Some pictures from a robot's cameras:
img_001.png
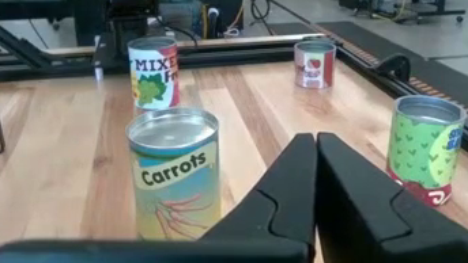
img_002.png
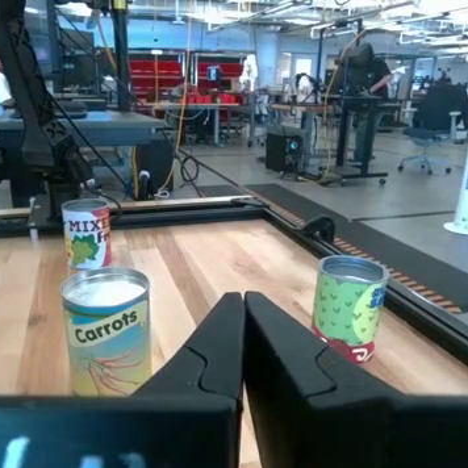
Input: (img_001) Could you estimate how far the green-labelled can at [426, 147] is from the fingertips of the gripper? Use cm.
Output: 30.2
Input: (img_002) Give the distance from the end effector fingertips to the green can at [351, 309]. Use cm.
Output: 30.4
